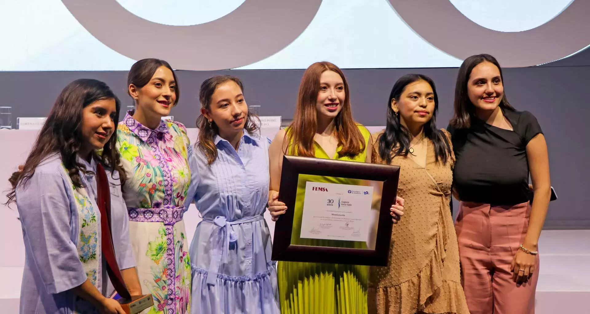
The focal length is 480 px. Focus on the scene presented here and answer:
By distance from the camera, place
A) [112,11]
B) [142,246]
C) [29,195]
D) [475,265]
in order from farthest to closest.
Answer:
[112,11] > [475,265] > [142,246] > [29,195]

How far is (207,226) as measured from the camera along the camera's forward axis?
225 centimetres

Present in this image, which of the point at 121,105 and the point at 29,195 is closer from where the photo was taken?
the point at 29,195

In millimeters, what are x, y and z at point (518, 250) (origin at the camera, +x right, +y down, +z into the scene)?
(1108, 465, 2391)

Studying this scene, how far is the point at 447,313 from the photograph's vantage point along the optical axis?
2.31 metres

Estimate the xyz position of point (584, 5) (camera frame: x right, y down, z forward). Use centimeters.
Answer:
(252, -132, 420)

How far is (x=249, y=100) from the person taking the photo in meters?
5.15

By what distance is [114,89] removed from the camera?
16.4 feet

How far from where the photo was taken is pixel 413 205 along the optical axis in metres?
2.34

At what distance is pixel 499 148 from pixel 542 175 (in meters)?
0.24

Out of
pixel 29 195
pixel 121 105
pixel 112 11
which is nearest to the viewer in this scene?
pixel 29 195

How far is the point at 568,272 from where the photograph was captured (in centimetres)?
356

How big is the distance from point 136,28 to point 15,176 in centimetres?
269

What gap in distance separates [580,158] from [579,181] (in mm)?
257

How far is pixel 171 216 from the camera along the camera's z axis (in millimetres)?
2141

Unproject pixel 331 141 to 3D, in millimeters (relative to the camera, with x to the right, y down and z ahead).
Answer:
(177, -75, 2338)

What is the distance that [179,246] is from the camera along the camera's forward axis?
7.09 feet

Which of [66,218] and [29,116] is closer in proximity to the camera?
[66,218]

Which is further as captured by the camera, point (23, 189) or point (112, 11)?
point (112, 11)

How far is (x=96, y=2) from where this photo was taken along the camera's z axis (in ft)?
13.1

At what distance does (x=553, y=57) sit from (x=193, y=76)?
344 cm

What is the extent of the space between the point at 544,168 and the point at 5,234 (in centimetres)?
355

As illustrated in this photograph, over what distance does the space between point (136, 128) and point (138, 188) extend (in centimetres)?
28
